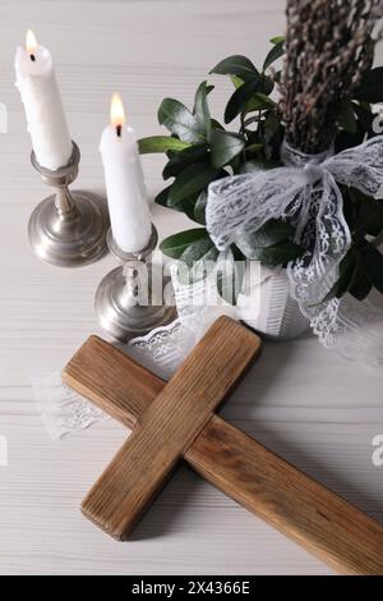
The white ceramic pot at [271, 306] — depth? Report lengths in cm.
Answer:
Approx. 83.3 cm
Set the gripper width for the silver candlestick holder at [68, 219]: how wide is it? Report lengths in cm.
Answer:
Approx. 6.0 cm
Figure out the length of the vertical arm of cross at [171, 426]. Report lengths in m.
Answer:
Approx. 0.166 m
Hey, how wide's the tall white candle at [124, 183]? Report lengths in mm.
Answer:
Approx. 24 mm
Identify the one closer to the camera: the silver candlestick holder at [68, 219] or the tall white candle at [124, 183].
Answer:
The tall white candle
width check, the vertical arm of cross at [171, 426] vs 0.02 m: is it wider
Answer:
Yes
